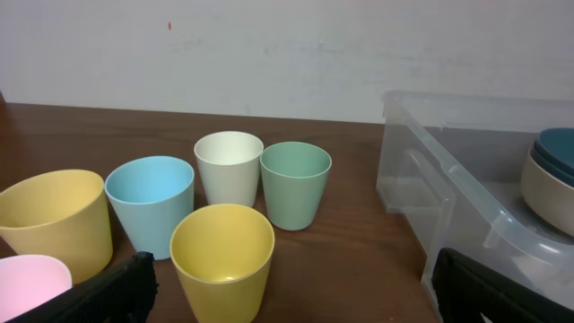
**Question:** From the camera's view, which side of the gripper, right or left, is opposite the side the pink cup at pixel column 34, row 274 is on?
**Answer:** right

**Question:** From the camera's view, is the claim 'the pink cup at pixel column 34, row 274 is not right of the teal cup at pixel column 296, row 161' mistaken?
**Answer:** no

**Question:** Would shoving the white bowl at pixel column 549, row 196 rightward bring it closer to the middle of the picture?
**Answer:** no

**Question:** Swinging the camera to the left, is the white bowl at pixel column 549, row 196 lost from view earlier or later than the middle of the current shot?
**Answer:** earlier

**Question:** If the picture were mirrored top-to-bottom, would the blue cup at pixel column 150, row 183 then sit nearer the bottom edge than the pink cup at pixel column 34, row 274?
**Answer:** yes

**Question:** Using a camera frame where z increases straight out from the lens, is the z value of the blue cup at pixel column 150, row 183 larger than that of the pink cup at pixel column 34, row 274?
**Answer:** yes

